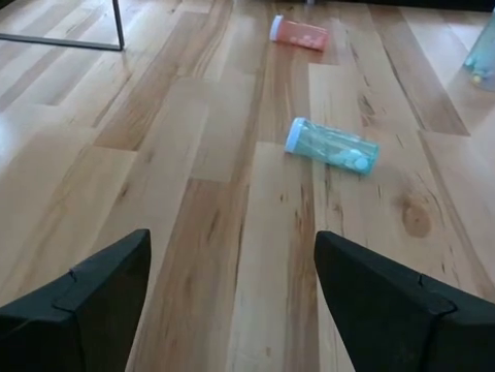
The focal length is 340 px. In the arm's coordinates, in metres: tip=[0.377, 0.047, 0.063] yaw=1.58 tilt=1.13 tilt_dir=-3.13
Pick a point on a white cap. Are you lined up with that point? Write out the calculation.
White cap: pixel (279, 17)
Spot straight below the gripper: (229, 339)
Offset right in the picture ≈ 0.068 m
Offset up in the picture ≈ 0.341 m
Picture right, in the arm's axes = (cos(yaw), sin(yaw)) = (cos(1.58), sin(1.58)) = (-0.009, 1.000)
Picture up, in the arm's axes = (-sin(yaw), cos(yaw)) = (-1.000, -0.009)
Move = offset right * picture right + offset up * picture up = 0.068 * (-0.009, 1.000) + 0.341 * (-1.000, -0.009) = (-0.342, 0.065) m
New position = tip + move = (0.377, 0.047) + (-0.342, 0.065) = (0.035, 0.112) m
Distance to move = sqrt((-0.342)^2 + 0.065^2) = 0.348 m
Lined up (within 0.02 m)? 0.348 >= 0.02, so no
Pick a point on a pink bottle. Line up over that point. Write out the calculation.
Pink bottle: pixel (300, 34)
Spot straight below the gripper: (229, 339)
Offset right in the picture ≈ 0.091 m
Offset up in the picture ≈ 0.326 m
Picture right, in the arm's axes = (cos(yaw), sin(yaw)) = (cos(1.58), sin(1.58)) = (-0.009, 1.000)
Picture up, in the arm's axes = (-sin(yaw), cos(yaw)) = (-1.000, -0.009)
Move = offset right * picture right + offset up * picture up = 0.091 * (-0.009, 1.000) + 0.326 * (-1.000, -0.009) = (-0.327, 0.088) m
New position = tip + move = (0.377, 0.047) + (-0.327, 0.088) = (0.050, 0.135) m
Distance to move = sqrt((-0.327)^2 + 0.088^2) = 0.339 m
Lined up to begin with (within 0.02 m)? 0.339 >= 0.02, so no
